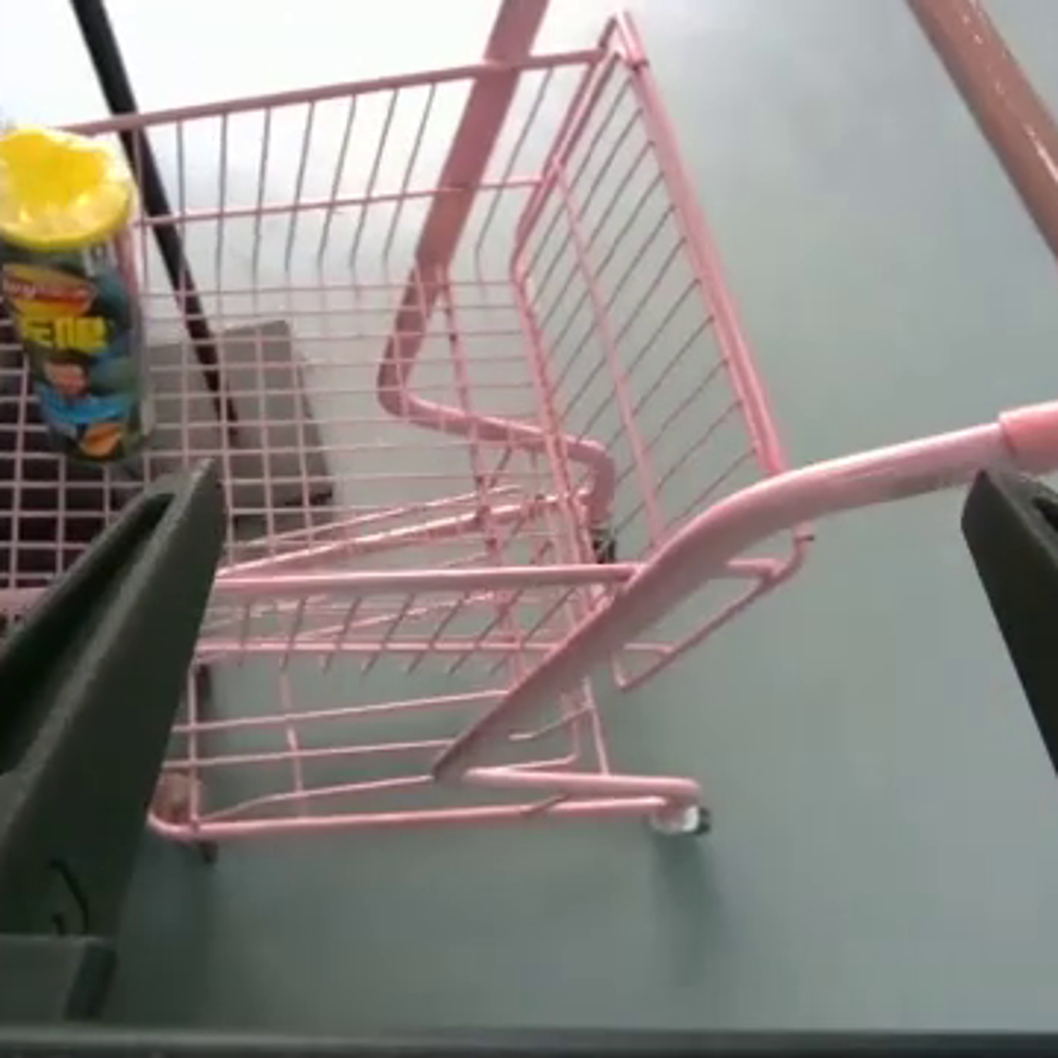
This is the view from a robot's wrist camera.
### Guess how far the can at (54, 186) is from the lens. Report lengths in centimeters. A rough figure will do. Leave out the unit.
45

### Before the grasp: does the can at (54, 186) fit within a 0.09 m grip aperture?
yes

